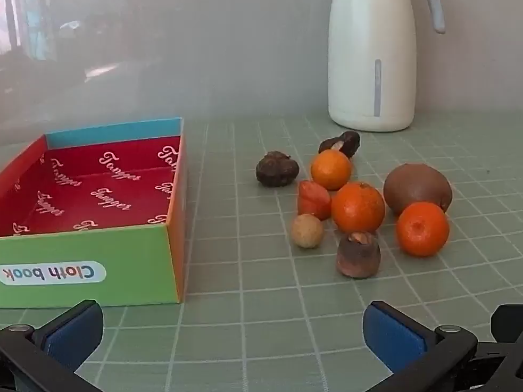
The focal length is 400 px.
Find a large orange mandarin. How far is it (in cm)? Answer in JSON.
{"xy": [357, 204], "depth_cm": 27.3}
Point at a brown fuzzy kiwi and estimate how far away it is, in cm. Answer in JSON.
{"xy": [410, 183], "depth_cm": 28.5}
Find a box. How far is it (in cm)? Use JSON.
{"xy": [82, 216], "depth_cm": 33.7}
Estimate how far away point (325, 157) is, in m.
0.348
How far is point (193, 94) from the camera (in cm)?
59.7
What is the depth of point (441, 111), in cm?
58.0
